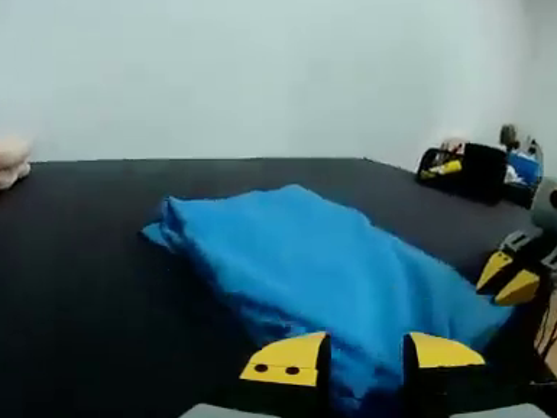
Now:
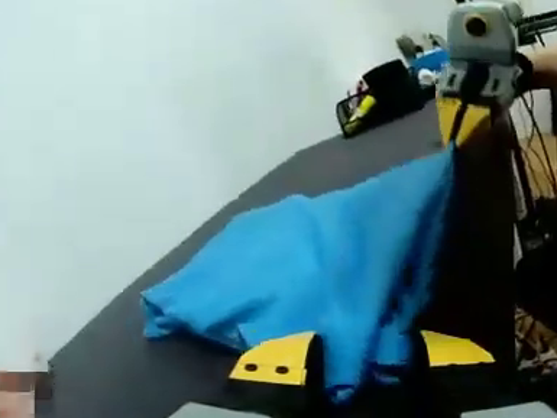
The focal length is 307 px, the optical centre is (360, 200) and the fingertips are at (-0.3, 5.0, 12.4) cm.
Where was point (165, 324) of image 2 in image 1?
[173, 241]
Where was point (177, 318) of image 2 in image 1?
[195, 250]
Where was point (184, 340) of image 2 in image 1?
[179, 265]
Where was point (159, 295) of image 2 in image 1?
[187, 213]
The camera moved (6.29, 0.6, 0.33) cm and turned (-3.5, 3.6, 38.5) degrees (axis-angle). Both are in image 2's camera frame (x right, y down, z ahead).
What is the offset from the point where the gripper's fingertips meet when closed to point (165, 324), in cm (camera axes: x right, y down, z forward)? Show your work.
Same point in image 1: (173, 241)
Lens distortion: too large to triangulate
Estimated depth ≈ 22.0 cm
Right of the camera ≈ -17.7 cm
Down from the camera ≈ 11.3 cm
Offset = (right, down, depth) - fingertips = (-17.7, 11.3, 22.0) - (-0.3, 5.0, 12.4) = (-17.4, 6.3, 9.6) cm
If I closed now, would that point be between the fingertips? no
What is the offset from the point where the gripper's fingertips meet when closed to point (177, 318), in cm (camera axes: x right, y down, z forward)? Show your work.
Same point in image 1: (195, 250)
Lens distortion: too large to triangulate
Estimated depth ≈ 20.1 cm
Right of the camera ≈ -14.8 cm
Down from the camera ≈ 9.6 cm
Offset = (right, down, depth) - fingertips = (-14.8, 9.6, 20.1) - (-0.3, 5.0, 12.4) = (-14.5, 4.6, 7.7) cm
If I closed now, would that point be between the fingertips? no
